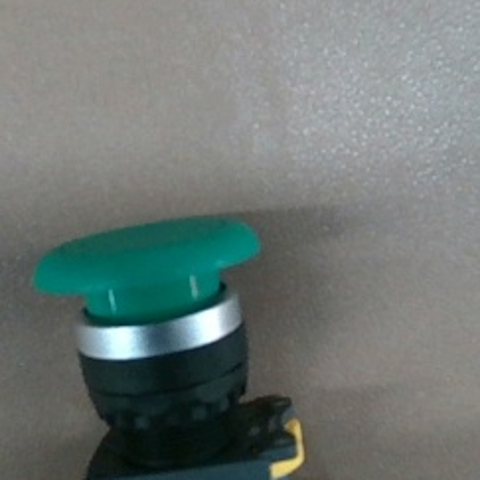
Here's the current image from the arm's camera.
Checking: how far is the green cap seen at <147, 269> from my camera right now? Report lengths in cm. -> 12.2 cm
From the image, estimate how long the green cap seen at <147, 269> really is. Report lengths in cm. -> 3.6 cm
